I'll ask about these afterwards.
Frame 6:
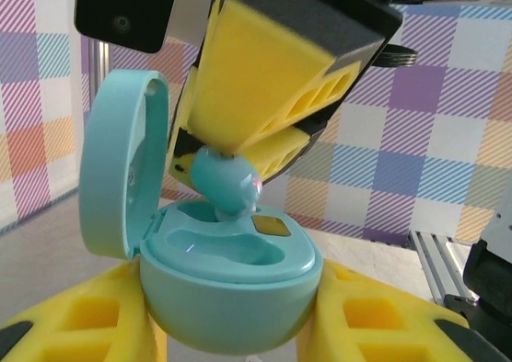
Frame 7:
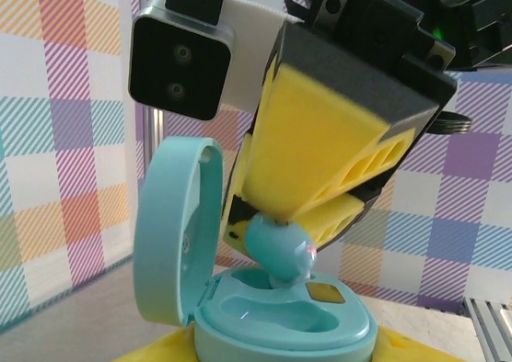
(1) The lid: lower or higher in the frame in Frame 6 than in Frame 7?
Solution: higher
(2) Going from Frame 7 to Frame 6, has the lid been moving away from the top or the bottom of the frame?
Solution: the bottom
